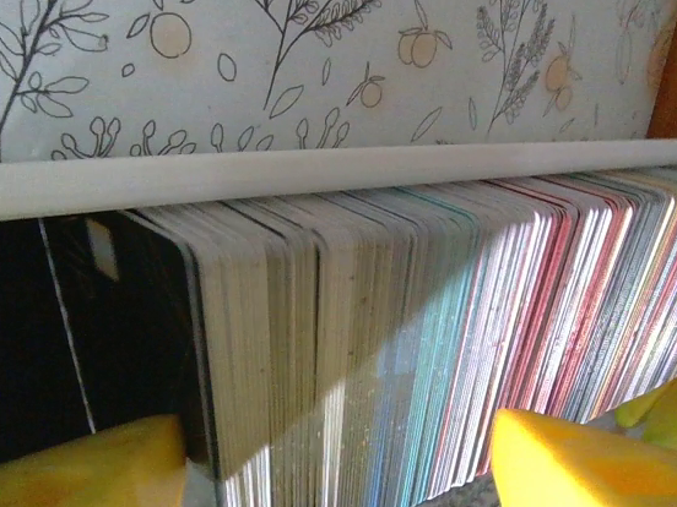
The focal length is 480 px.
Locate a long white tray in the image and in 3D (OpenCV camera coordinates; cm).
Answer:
(244,173), at (-1.8, -1.5, 9.0)

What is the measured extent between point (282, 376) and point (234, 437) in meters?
0.013

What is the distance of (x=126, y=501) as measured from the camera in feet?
0.209

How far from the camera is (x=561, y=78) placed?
167mm

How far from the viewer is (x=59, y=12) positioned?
0.091 metres

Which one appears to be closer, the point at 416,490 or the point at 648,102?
the point at 416,490

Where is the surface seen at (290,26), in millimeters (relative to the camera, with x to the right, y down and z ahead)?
(-12, -54, 114)

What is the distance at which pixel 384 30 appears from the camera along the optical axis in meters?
0.126

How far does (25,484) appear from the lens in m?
0.066

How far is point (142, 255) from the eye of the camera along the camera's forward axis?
0.257ft

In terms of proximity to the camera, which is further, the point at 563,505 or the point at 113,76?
the point at 113,76

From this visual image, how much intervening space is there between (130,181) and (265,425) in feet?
0.160

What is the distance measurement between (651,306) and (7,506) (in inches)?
6.69

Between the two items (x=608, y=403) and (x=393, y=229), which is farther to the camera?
(x=608, y=403)

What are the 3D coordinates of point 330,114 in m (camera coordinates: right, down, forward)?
(-0.002, -0.037, 0.129)

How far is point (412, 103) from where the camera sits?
14.0 centimetres

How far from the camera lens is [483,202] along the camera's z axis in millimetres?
108

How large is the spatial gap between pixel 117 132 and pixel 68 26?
0.022 metres
